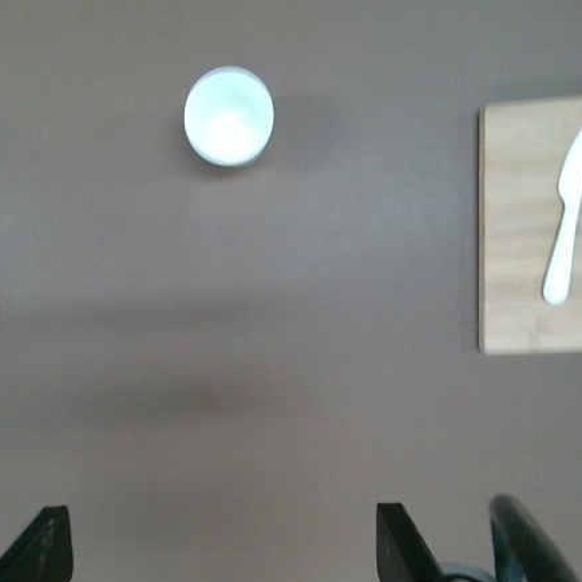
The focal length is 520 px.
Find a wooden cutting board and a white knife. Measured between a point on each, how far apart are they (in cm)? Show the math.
Wooden cutting board: pixel (526, 137), depth ≈ 48.5 cm
White knife: pixel (573, 173), depth ≈ 48.5 cm
Difference in the image plane ≈ 5.6 cm
Depth difference = 48.5 - 48.5 = 0.0 cm
Straight-line distance = √(difference in the image plane² + depth difference²) = √(5.6² + 0.0²) = 5.6 cm
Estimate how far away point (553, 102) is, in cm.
47.9
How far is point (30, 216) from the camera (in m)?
0.544
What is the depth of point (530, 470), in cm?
54.4
